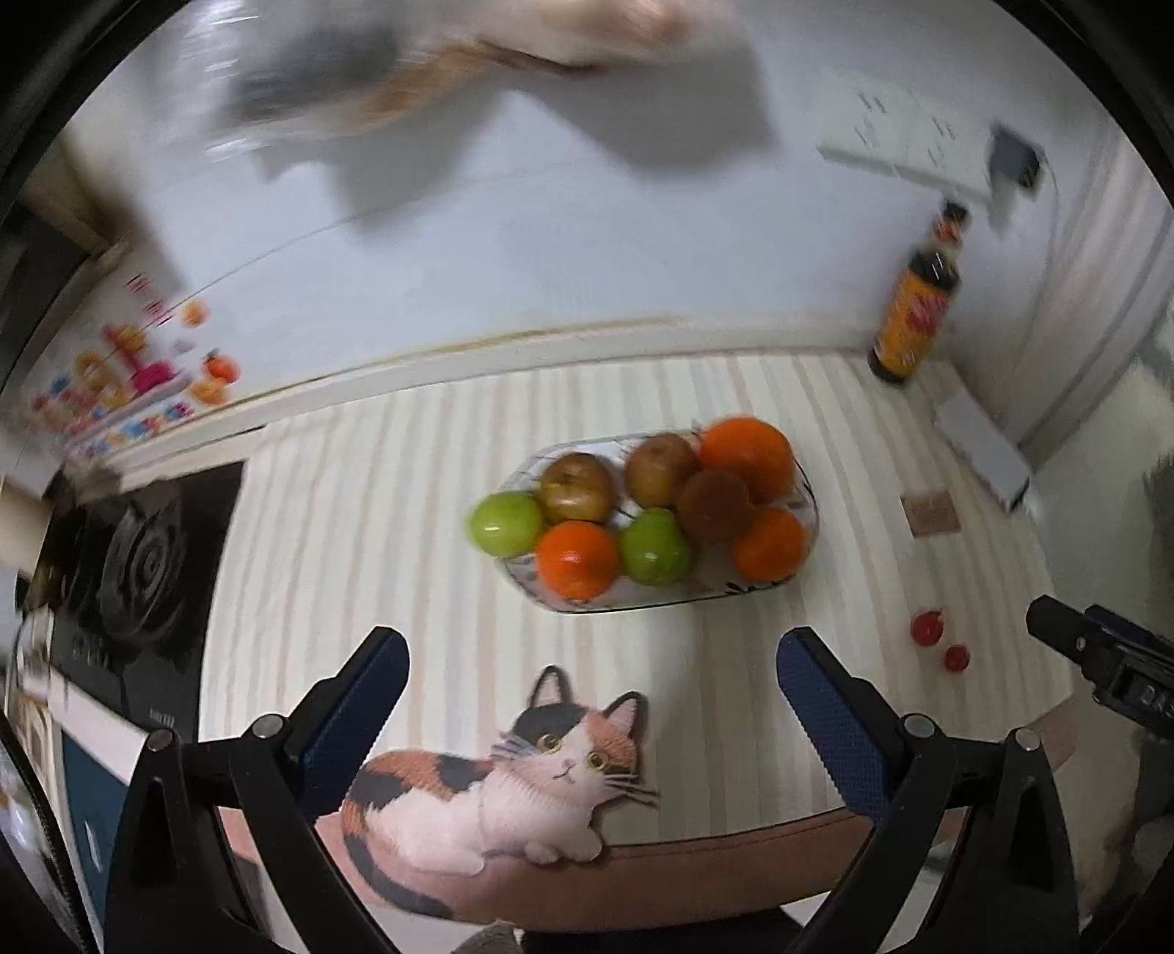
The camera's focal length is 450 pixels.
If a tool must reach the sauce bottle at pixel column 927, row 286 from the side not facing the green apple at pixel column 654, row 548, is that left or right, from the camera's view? right
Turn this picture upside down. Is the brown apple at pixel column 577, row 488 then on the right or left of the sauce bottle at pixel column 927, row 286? right
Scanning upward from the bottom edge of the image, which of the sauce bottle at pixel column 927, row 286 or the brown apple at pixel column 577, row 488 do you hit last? the sauce bottle
